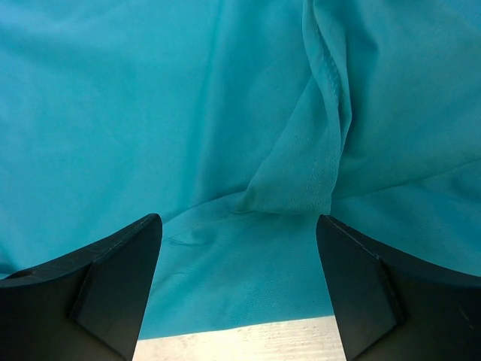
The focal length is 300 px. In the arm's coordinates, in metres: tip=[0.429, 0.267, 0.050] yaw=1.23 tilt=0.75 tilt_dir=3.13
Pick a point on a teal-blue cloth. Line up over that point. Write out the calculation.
Teal-blue cloth: pixel (239, 119)
Going straight down, the gripper lands at: (252, 199)
Gap right in the image ≈ -0.010 m
Gap up in the image ≈ 0.049 m
Image right, in the arm's axes = (cos(yaw), sin(yaw)) = (cos(1.23), sin(1.23)) = (0.334, 0.942)
Image up, in the arm's axes = (-sin(yaw), cos(yaw)) = (-0.942, 0.334)
Move = gap right × image right + gap up × image up = -0.010 × (0.334, 0.942) + 0.049 × (-0.942, 0.334) = (-0.049, 0.007) m
Target = tip + move = (0.429, 0.267) + (-0.049, 0.007) = (0.380, 0.274) m
Length of the move = √((-0.049)² + 0.007²) = 0.049 m
Lined up already (within 0.02 m)? 0.049 ≥ 0.02, so no
